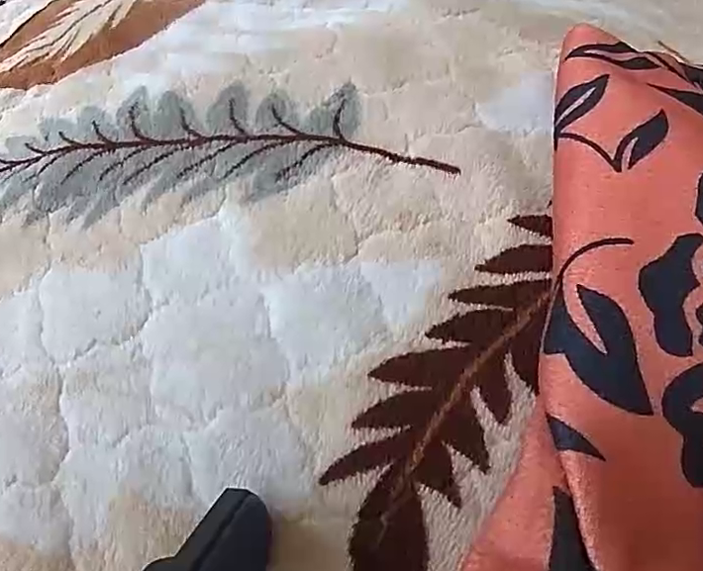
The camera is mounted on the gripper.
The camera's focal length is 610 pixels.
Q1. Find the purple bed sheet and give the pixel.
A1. no purple bed sheet in this image

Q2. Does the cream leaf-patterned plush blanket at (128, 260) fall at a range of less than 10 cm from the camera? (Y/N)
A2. N

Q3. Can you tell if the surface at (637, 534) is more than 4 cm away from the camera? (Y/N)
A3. Y

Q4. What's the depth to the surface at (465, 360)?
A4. 13.4 cm

